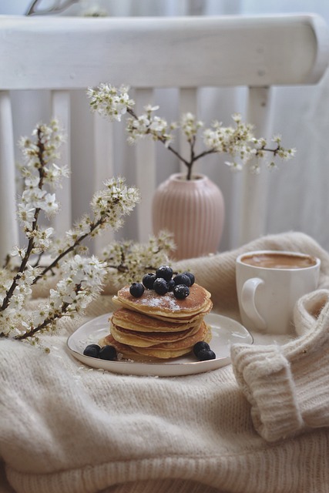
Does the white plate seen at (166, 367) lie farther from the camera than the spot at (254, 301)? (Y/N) N.
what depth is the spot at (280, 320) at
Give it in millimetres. Roughly 1150 mm.
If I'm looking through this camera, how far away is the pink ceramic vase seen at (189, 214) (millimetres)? Roughly 1351 mm.
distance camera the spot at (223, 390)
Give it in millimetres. Roughly 955 mm.
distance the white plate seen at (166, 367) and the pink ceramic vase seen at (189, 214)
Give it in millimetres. Roughly 390 mm.
